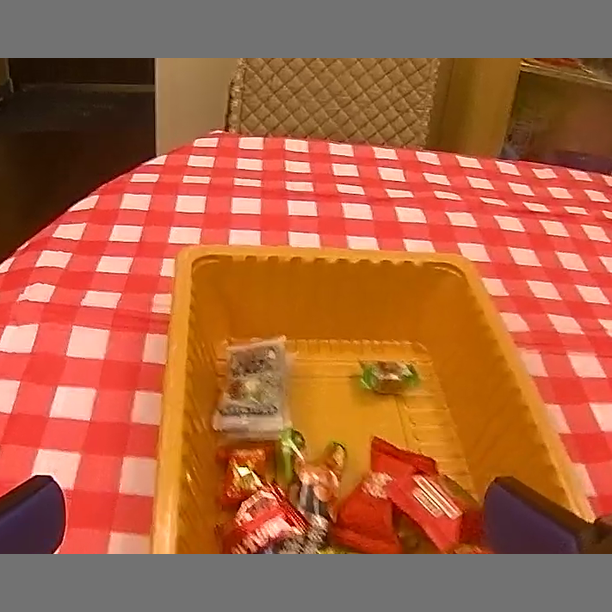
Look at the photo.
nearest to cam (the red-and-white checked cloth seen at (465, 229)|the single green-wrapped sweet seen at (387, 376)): The single green-wrapped sweet
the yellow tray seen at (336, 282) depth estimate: 46.4 cm
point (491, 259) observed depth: 60.9 cm
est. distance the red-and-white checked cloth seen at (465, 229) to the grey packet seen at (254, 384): 33.8 cm
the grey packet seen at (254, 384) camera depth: 39.9 cm
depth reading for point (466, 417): 41.3 cm
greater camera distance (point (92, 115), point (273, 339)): Point (92, 115)
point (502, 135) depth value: 121.8 cm
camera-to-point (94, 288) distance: 50.2 cm
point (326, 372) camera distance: 45.5 cm
